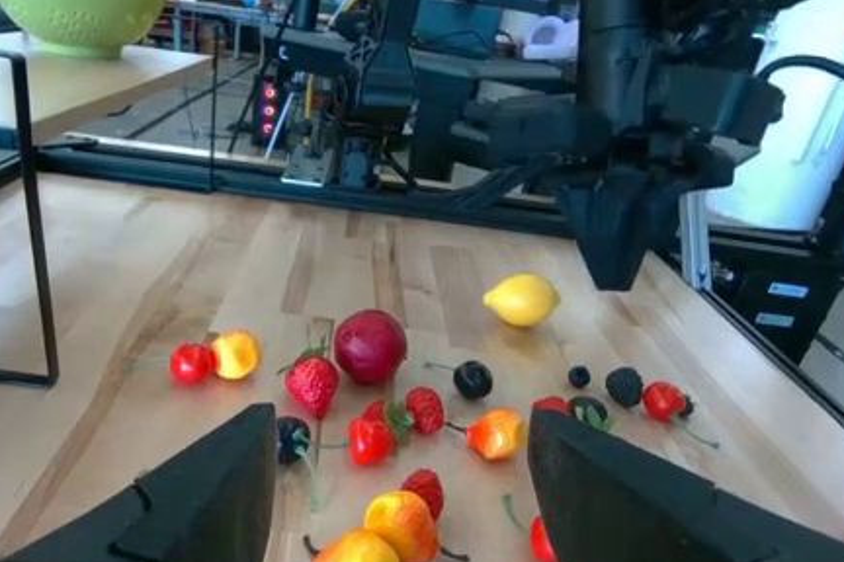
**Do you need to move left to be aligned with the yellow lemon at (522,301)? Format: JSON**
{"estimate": false}

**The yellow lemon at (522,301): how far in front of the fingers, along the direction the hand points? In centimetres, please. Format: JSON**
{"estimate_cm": 39.7}

